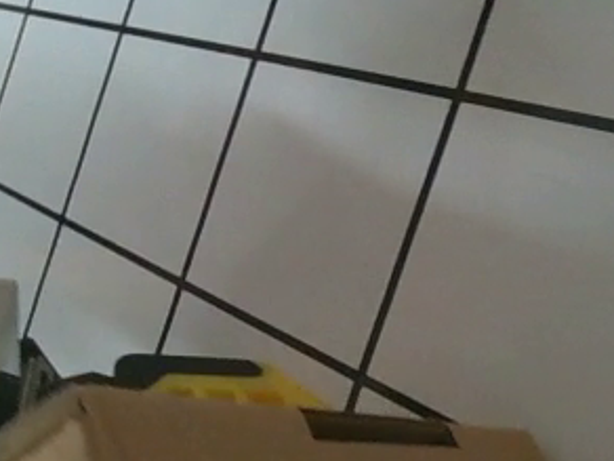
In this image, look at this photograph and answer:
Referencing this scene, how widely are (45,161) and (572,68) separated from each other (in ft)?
0.927

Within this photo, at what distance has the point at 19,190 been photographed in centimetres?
44.4

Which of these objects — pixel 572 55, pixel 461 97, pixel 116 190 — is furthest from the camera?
pixel 116 190

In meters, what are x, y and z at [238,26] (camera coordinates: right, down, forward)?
(-0.030, -0.087, 0.354)

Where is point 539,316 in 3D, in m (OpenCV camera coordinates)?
(0.068, 0.025, 0.249)

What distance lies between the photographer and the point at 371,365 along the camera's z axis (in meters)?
0.282

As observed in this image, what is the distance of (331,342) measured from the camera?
294 mm

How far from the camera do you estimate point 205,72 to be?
36.3 cm

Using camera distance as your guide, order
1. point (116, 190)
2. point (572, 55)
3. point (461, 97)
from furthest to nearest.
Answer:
point (116, 190) → point (461, 97) → point (572, 55)

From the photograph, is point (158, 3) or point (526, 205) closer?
point (526, 205)

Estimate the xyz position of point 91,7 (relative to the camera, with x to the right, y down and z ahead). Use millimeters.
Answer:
(-114, -118, 430)

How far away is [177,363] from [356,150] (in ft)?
0.375

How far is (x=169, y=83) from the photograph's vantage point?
0.378 meters

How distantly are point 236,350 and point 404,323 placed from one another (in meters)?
0.077

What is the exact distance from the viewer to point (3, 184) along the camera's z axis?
457 millimetres

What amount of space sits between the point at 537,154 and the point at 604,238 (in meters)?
0.034

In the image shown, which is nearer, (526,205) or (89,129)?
(526,205)

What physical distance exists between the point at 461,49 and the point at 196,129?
12.8cm

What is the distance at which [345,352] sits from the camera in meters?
0.290

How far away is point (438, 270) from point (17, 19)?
1.071ft

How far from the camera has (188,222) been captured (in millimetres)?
353

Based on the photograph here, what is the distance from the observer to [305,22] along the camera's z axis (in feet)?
1.078
